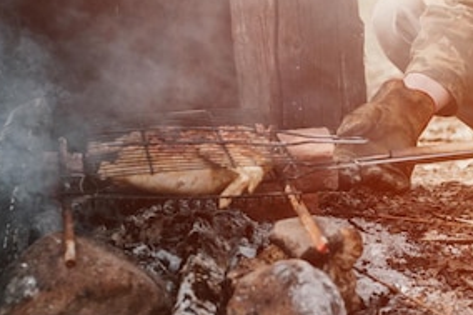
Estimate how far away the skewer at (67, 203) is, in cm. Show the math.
Endpoints: (64, 138), (70, 267)
Real size ≈ 33.7 cm
Size in the image = √((70 - 64)² + (267 - 138)²) = 129 px
Focal length ≈ 860 px
Distance from the camera = focal length · real size / size in the image = 860 · 33.7 / 129 = 224.7 cm
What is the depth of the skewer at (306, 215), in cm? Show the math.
Endpoints: (284, 184), (325, 253)
Real size ≈ 21.9 cm
Size in the image = √((325 - 284)² + (253 - 184)²) = 80 px
Distance from the camera = focal length · real size / size in the image = 860 · 21.9 / 80 = 235.4 cm
